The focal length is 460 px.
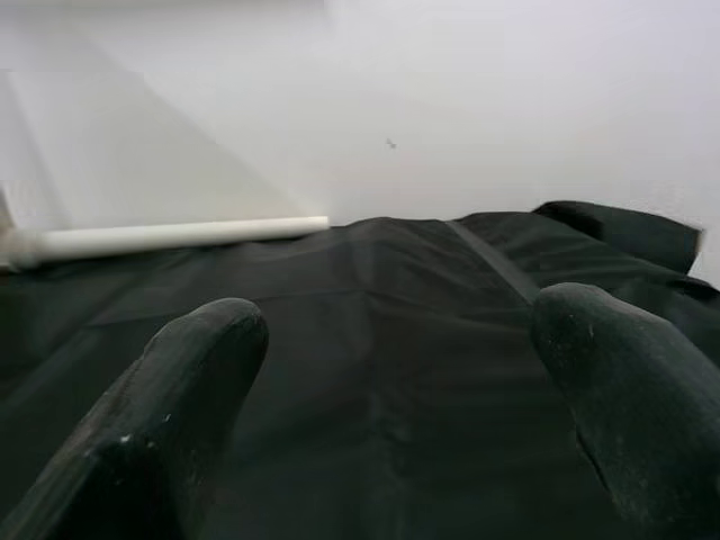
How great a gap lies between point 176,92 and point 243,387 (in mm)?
555

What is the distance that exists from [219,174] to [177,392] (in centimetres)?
55.6

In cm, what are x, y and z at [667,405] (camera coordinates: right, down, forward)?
(4.3, 2.0, 6.2)

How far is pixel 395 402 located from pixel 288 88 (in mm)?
451

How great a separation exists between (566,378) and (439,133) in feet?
1.780

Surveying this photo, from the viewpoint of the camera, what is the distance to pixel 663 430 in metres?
0.062

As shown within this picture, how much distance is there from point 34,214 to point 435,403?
0.583 metres

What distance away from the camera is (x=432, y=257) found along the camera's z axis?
0.448m

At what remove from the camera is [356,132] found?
22.99 inches

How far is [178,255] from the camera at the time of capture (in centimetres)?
51.8

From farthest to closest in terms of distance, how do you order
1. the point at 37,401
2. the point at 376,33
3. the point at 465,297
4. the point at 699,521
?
the point at 376,33
the point at 465,297
the point at 37,401
the point at 699,521

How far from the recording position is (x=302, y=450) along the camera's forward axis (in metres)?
0.201

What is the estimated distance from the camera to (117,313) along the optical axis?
348 mm

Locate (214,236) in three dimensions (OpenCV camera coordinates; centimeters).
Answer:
(-17.7, -3.1, 56.2)

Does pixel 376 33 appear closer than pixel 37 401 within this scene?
No

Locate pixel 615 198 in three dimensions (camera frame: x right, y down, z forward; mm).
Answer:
(364, -89, 629)

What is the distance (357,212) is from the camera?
2.001ft

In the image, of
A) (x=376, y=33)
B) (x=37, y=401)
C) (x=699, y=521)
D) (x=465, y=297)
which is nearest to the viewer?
(x=699, y=521)

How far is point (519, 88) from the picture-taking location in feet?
1.908

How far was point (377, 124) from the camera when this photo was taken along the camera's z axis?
1.914 ft

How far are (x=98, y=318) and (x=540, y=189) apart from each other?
1.793 ft

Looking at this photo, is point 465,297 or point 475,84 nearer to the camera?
point 465,297

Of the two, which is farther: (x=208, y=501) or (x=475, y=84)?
(x=475, y=84)
